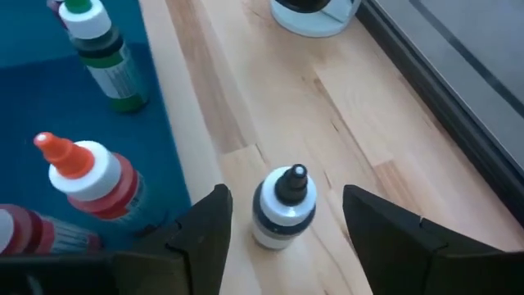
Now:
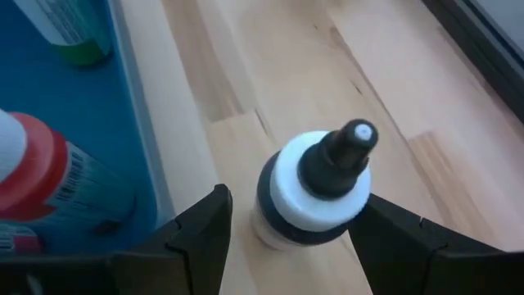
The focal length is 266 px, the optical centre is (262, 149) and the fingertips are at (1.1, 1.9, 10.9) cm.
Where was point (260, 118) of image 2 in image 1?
[260, 150]
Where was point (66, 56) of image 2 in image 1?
[118, 105]
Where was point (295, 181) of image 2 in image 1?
[272, 196]
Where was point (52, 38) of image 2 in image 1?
[111, 94]
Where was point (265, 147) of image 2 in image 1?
[263, 172]
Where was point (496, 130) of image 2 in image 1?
[443, 157]
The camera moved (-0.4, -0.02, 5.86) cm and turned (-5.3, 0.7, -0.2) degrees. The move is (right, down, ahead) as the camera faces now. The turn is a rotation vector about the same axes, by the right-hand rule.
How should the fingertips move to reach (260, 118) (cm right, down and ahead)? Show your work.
In image 1: (260, 150)
Lens distortion: small
With the camera's turn undone = (260, 150) rotated by (5.3, -0.7, 0.2) degrees = (257, 125)
Shift in y = 125 - 118 = 7 px, too small to triangulate
Depth by eye ≈ 18.5 cm
Right of the camera = (x - centre x) × depth / focal length = (260 - 262) × 18.5 / 266 = -0.1 cm
Down from the camera = (y - centre y) × depth / focal length = (118 - 149) × 18.5 / 266 = -2.2 cm
From the fingertips = (right, down, depth) - fingertips = (-0.1, -2.2, 18.5) - (1.1, 1.9, 10.9) = (-1.2, -4.1, 7.6) cm
Between the fingers? no
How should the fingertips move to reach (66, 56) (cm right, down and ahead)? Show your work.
In image 1: (118, 105)
Lens distortion: small
With the camera's turn undone = (118, 105) rotated by (5.3, -0.7, 0.2) degrees = (111, 78)
Shift in x = 111 - 66 = 45 px
Pixels from centre = 111 - 262 = -151 px
Depth = (focal length × move right - pixels from centre × move ahead) / shift = (266 × (-0.4) - (-151) × 5.86) / 45 = (-106.4 - (-884.86)) / 45 = 778.46 / 45 = 17.3 cm
Right of the camera ≈ -12.9 cm
Down from the camera ≈ -6.1 cm
From the fingertips = (right, down, depth) - fingertips = (-12.9, -6.1, 17.3) - (1.1, 1.9, 10.9) = (-14.0, -8.0, 6.4) cm
Between the fingers? no
